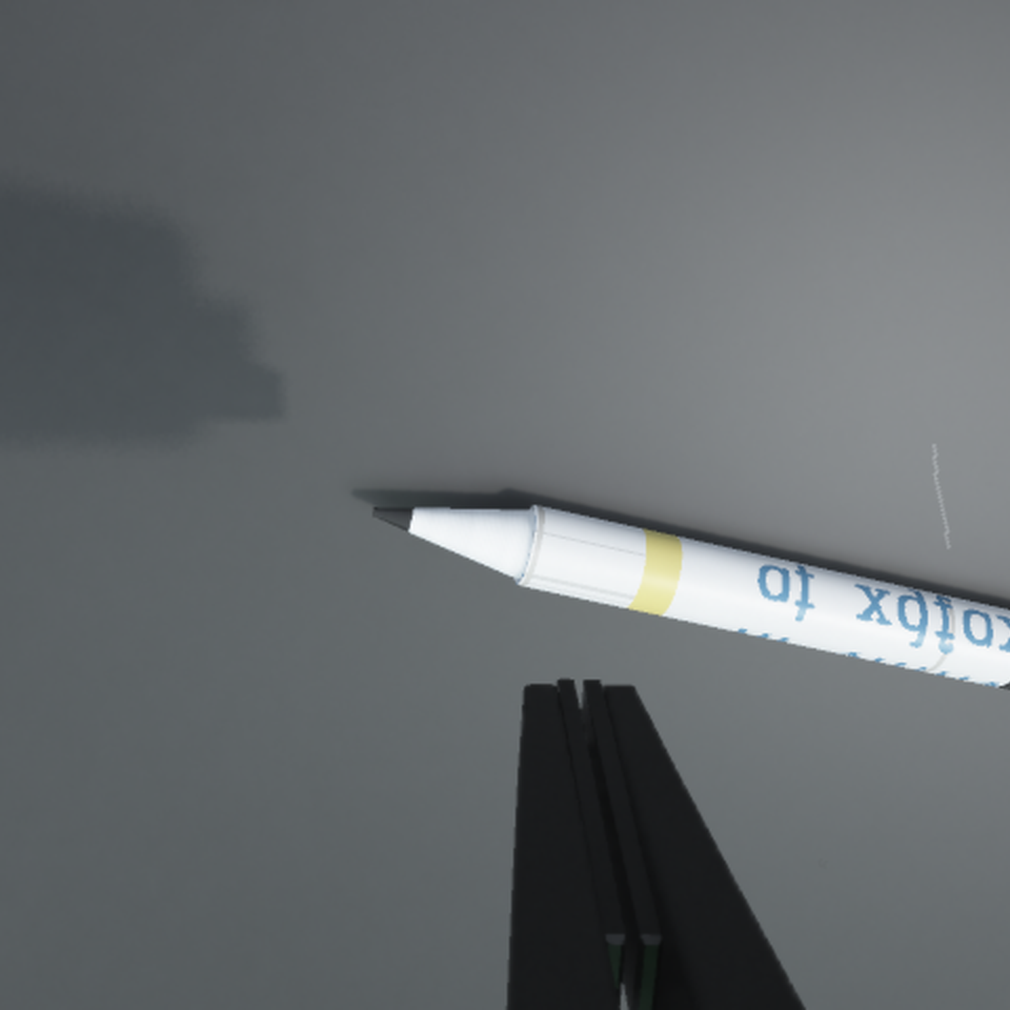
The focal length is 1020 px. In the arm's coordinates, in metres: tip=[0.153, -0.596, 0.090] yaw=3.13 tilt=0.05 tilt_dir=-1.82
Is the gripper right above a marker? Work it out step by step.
Marker: pixel (760, 596)
Where the gripper would land: (516, 463)
Gap right in the picture ≈ 0.045 m
Gap up in the picture ≈ -0.020 m
Picture right, in the arm's axes = (cos(yaw), sin(yaw)) = (cos(3.13), sin(3.13)) = (-1.000, 0.012)
Picture up, in the arm's axes = (-sin(yaw), cos(yaw)) = (-0.012, -1.000)
Move = gap right × picture right + gap up × picture up = 0.045 × (-1.000, 0.012) + (-0.020) × (-0.012, -1.000) = (-0.045, 0.021) m
Target = tip + move = (0.153, -0.596) + (-0.045, 0.021) = (0.108, -0.575) m
Distance to move = √((-0.045)² + 0.021²) = 0.050 m
Lined up (within 0.02 m)? 0.050 ≥ 0.02, so no
